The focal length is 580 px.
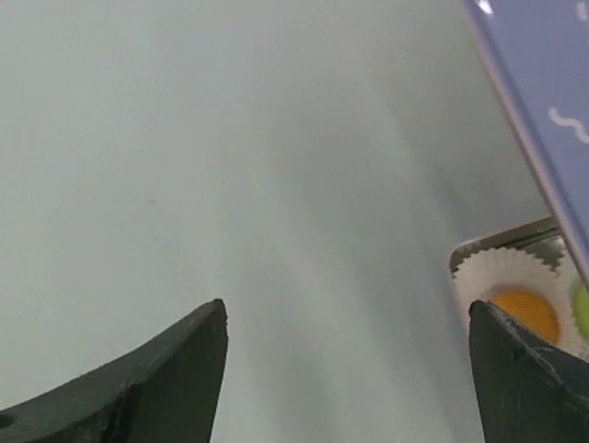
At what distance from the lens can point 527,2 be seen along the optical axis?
13.1cm

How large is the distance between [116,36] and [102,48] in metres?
0.014

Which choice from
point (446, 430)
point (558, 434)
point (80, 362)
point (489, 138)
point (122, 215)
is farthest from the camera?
point (122, 215)

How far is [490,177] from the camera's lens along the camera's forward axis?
1.115 feet

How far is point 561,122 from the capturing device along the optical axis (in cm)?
13.0

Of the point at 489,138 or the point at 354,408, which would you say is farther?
the point at 489,138

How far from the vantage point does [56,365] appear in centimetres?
38.4

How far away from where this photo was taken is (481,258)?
12.12 inches

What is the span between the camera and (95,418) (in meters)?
0.079

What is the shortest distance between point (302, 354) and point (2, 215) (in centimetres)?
25.1

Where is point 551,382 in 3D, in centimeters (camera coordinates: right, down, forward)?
(4.1, 2.5, 8.7)

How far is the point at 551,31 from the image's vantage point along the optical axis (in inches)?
5.09

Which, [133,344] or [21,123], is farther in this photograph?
[21,123]

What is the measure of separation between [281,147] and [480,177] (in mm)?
131

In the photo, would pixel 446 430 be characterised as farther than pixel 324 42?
No

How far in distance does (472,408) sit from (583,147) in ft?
0.683

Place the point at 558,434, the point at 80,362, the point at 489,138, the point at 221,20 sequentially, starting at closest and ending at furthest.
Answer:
the point at 558,434 → the point at 489,138 → the point at 80,362 → the point at 221,20

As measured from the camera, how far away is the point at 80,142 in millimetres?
440

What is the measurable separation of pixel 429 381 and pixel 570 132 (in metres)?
0.211

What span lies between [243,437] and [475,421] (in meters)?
0.132

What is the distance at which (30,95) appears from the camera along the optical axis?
47.0 centimetres

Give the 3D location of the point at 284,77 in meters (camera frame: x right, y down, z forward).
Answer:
(-0.006, -0.099, 0.407)

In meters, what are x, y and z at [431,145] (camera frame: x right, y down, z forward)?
(0.086, -0.047, 0.358)
